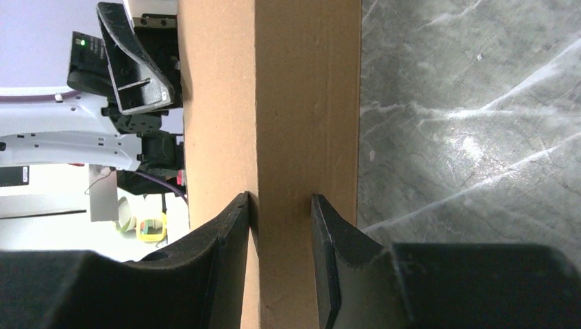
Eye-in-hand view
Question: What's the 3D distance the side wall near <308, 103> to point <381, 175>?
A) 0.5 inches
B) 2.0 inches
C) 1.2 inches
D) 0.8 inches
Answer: B) 2.0 inches

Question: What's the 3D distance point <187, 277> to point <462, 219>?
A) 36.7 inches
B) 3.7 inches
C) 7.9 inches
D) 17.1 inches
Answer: B) 3.7 inches

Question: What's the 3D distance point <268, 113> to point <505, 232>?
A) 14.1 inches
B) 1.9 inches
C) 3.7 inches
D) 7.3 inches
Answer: C) 3.7 inches

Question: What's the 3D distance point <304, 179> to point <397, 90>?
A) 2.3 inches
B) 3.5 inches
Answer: A) 2.3 inches

